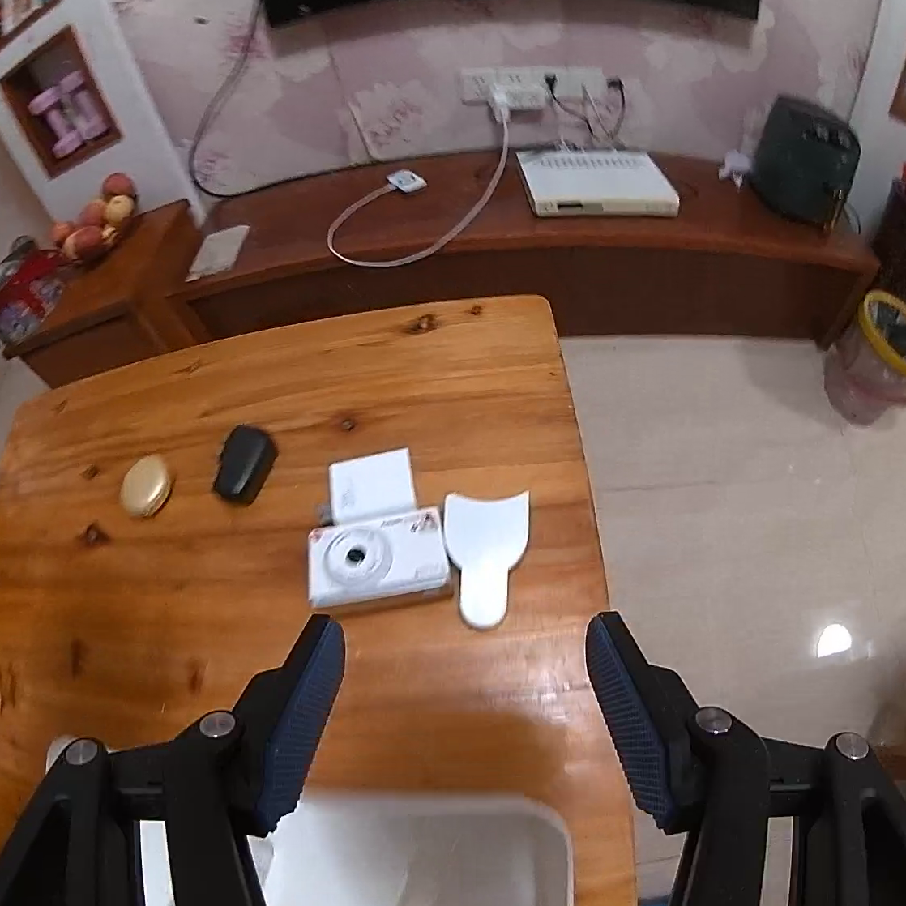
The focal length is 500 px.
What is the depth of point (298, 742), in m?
0.081
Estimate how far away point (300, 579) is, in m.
0.312
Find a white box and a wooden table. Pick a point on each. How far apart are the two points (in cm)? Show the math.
White box: pixel (371, 483), depth ≈ 30.9 cm
Wooden table: pixel (152, 626), depth ≈ 30.3 cm
Gap in the image plane ≈ 19.8 cm
Depth gap = 30.9 − 30.3 = 0.6 cm
Distance = √(gap in the image plane² + depth gap²) = √(19.8² + 0.6²) = 19.8 cm
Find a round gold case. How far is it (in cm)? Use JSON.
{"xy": [146, 487], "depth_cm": 33.6}
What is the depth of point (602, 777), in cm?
24.7
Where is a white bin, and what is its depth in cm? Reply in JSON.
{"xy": [397, 870], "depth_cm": 22.9}
